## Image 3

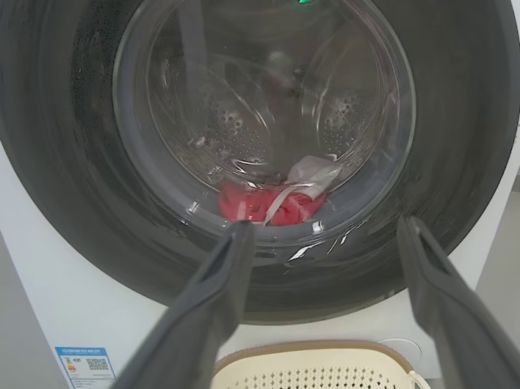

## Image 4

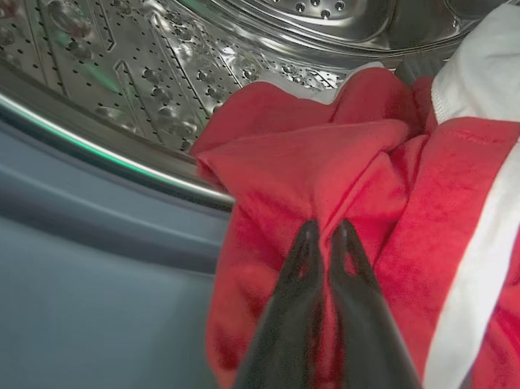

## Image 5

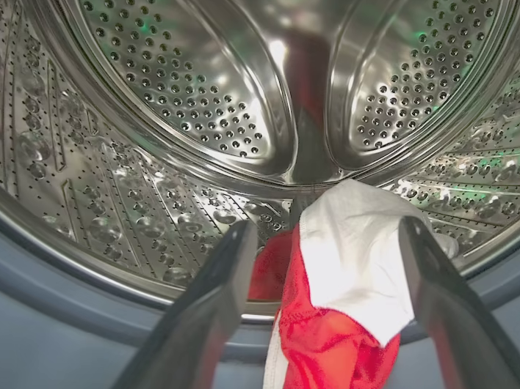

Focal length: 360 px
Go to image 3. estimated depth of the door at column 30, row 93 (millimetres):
330
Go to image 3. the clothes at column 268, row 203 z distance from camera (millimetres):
468
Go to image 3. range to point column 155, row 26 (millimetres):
338
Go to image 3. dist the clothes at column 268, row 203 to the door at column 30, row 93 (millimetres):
262
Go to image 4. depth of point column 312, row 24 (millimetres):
325
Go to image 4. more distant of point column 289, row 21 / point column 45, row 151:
point column 289, row 21
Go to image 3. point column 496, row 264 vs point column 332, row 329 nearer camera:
point column 332, row 329
